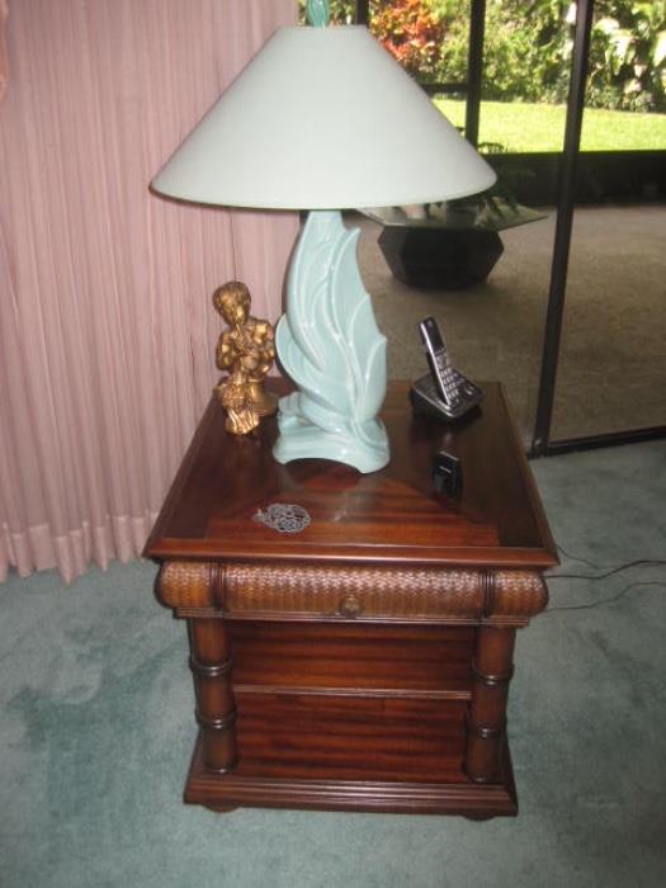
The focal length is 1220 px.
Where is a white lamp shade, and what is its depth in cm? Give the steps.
Position in the image: (322, 132)
Edges: (180, 145), (457, 132)
Size in pixels = √((457 - 180)² + (145 - 132)²) = 277 px
True size ≈ 39.4 cm
Distance from the camera = focal length · true size / size in pixels = 1220 · 39.4 / 277 = 173.5 cm
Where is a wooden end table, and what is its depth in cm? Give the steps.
Position in the image: (355, 617)
Edges: (313, 807), (405, 385)
Size in pixels = √((405 - 313)² + (807 - 385)²) = 432 px
True size ≈ 69.6 cm
Distance from the camera = focal length · true size / size in pixels = 1220 · 69.6 / 432 = 196.6 cm
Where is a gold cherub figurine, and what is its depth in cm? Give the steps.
Position in the image: (242, 359)
Edges: (236, 280), (249, 430)
Size in pixels = √((249 - 236)² + (430 - 280)²) = 151 px
True size ≈ 26.1 cm
Distance from the camera = focal length · true size / size in pixels = 1220 · 26.1 / 151 = 210.9 cm
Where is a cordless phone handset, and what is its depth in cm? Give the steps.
Position in the image: (442, 379)
Edges: (424, 319), (453, 419)
Size in pixels = √((453 - 424)² + (419 - 319)²) = 104 px
True size ≈ 18.5 cm
Distance from the camera = focal length · true size / size in pixels = 1220 · 18.5 / 104 = 217.0 cm
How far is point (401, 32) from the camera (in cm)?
272.6
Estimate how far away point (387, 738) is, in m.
2.038
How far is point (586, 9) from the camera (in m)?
2.794
